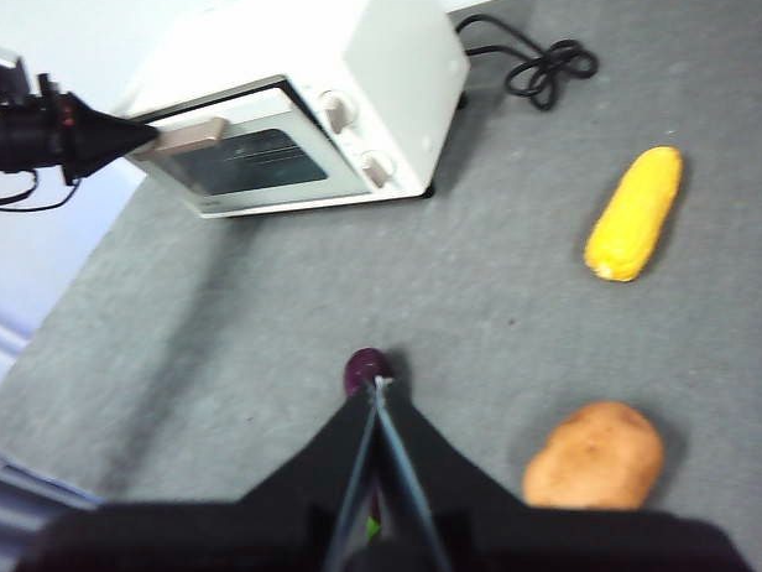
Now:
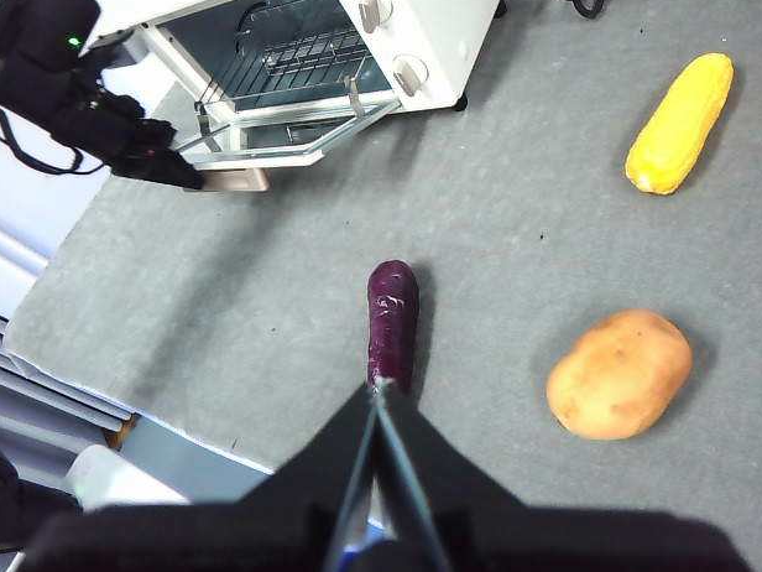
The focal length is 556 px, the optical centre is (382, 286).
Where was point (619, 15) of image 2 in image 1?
[572, 108]
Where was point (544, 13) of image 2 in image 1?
[503, 104]
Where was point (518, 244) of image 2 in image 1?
[490, 330]
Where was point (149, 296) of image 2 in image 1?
[124, 385]
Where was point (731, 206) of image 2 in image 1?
[689, 292]
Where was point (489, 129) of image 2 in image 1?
[457, 215]
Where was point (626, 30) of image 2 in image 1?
[580, 121]
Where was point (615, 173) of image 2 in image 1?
[577, 260]
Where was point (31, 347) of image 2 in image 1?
[5, 437]
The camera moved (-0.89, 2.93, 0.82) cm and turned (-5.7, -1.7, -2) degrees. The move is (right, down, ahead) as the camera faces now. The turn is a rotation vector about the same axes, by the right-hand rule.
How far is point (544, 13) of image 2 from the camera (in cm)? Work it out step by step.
Same point in image 1: (503, 104)
Lens distortion: small
With the camera's turn undone = (503, 104) rotated by (5.7, 1.7, 2) degrees = (533, 44)
Parallax in y = 44 - 13 = 31 px
Pixels from centre = 44 - 286 = -242 px
Depth = (focal length × move down - pixels from centre × move ahead) / parallax = (556 × 2.93 - (-242) × 0.82) / 31 = (1629.08 - (-198.44)) / 31 = 1827.52 / 31 = 59.0 cm
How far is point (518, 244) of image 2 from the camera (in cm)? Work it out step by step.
Same point in image 1: (490, 330)
Lens distortion: small
With the camera's turn undone = (490, 330) rotated by (5.7, 1.7, 2) degrees = (506, 279)
Parallax in y = 279 - 244 = 35 px
Pixels from centre = 279 - 286 = -7 px
Depth = (focal length × move down - pixels from centre × move ahead) / parallax = (556 × 2.93 - (-7) × 0.82) / 35 = (1629.08 - (-5.74)) / 35 = 1634.82 / 35 = 46.7 cm
